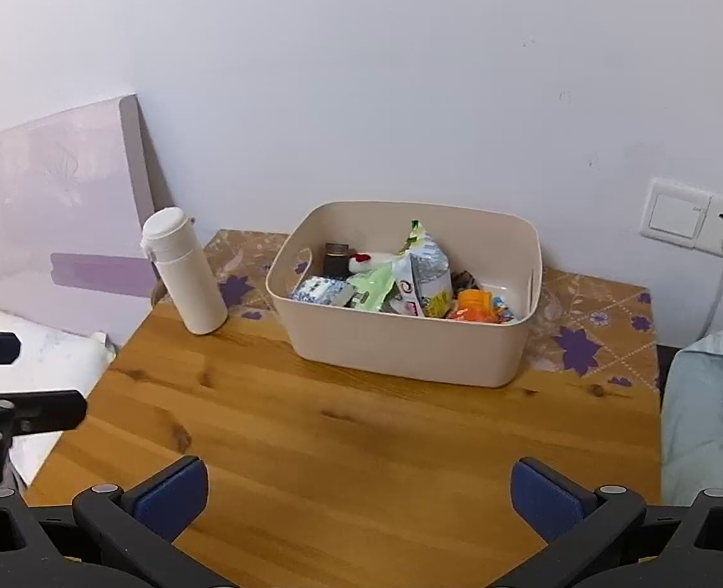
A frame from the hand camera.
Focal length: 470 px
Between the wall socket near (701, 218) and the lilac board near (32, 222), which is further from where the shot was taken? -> the lilac board
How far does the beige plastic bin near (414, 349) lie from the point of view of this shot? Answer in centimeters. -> 49.6 cm
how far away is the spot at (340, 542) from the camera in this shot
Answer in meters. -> 0.411 m
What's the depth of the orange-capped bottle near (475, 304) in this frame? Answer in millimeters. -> 512 mm
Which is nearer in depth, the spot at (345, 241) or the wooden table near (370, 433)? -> the wooden table near (370, 433)
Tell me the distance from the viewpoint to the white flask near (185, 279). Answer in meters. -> 0.590 m
